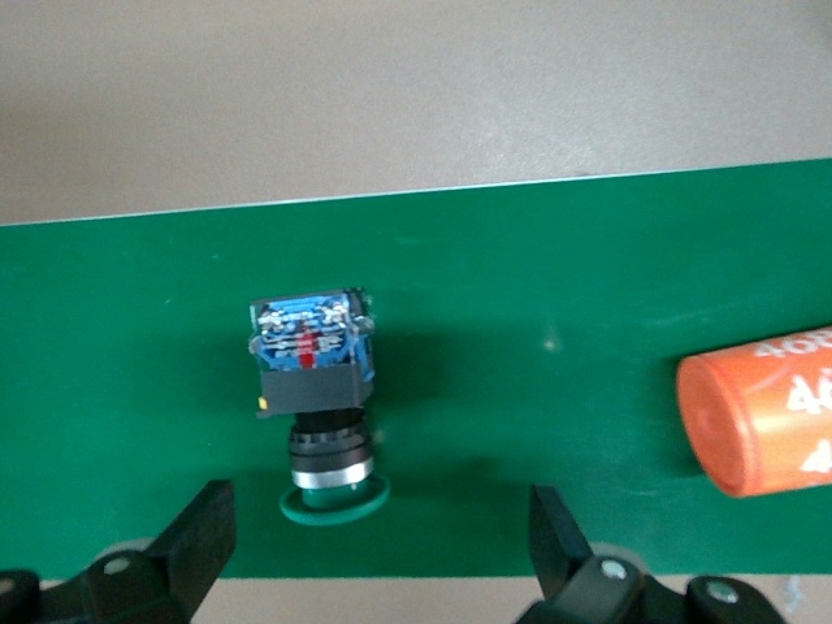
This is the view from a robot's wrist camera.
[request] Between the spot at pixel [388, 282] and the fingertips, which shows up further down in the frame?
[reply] The fingertips are further down in the frame.
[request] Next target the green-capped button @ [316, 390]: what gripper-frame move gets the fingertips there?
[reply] Estimate: 2.2 cm left, 3.5 cm up and 0.2 cm forward.
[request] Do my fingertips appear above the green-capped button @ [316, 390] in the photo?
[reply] No.
